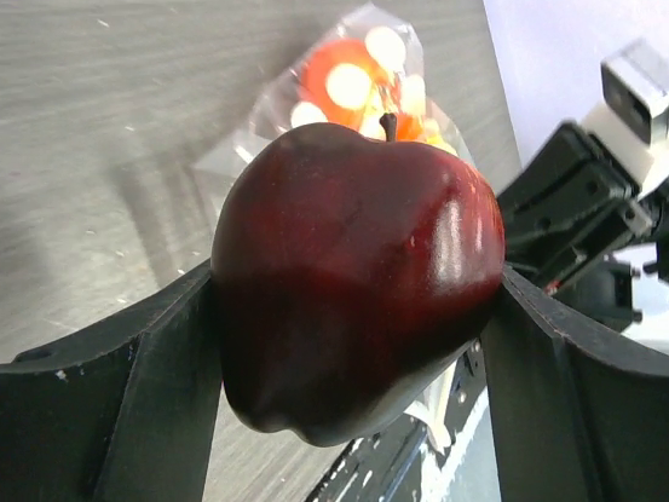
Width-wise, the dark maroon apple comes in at 6.8 centimeters.
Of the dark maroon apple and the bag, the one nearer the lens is the dark maroon apple.
